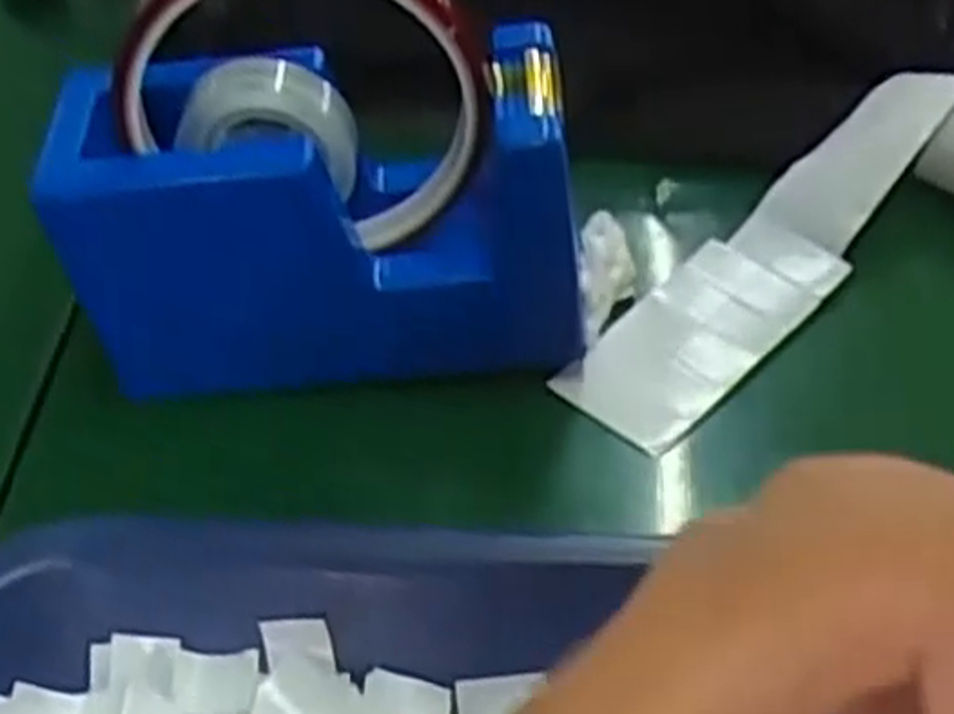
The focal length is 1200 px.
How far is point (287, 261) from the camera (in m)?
0.293
